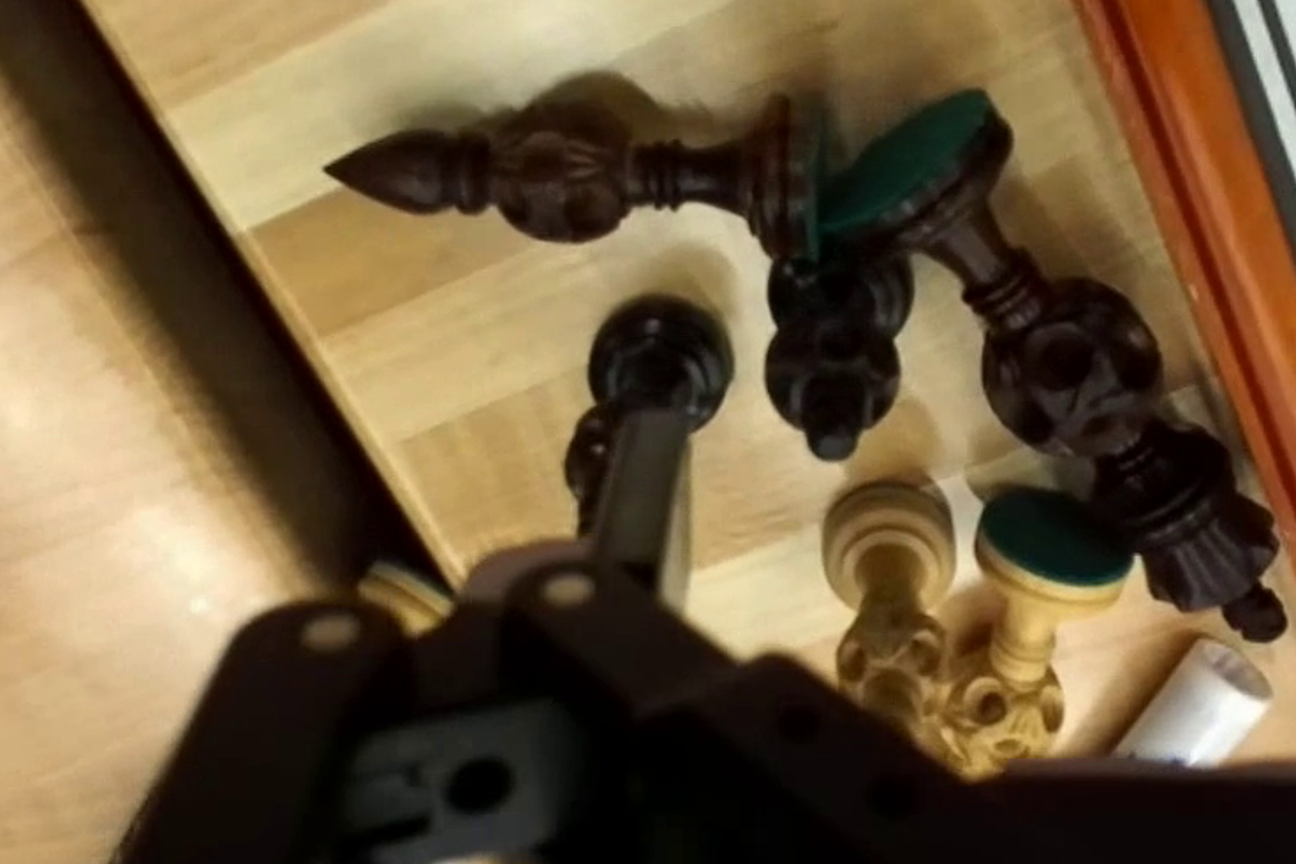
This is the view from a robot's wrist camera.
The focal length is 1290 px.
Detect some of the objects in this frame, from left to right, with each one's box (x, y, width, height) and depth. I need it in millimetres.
dark brown chess piece: [326, 97, 498, 162]; 222 mm
dark brown chess piece: [563, 296, 170, 207]; 249 mm
dark brown chess piece: [764, 257, 148, 204]; 215 mm
light wooden chess piece: [822, 482, 132, 275]; 254 mm
dark brown chess piece: [822, 92, 463, 550]; 223 mm
light wooden chess piece: [942, 489, 188, 289]; 242 mm
white cylinder: [1116, 637, 157, 130]; 258 mm

